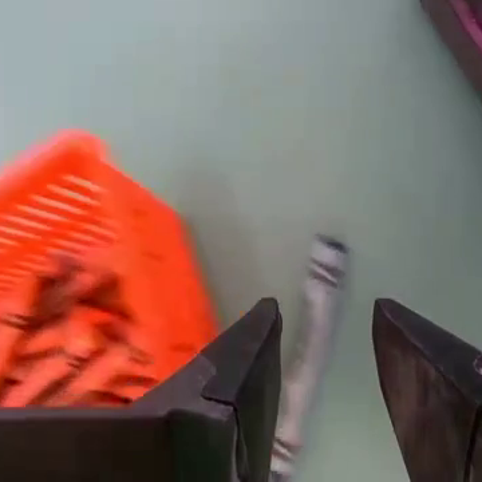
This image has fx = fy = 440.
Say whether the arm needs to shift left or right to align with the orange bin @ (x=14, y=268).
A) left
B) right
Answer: A
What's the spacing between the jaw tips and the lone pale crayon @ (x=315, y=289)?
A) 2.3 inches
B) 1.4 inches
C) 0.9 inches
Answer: A
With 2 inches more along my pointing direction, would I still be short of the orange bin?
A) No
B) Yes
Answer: B
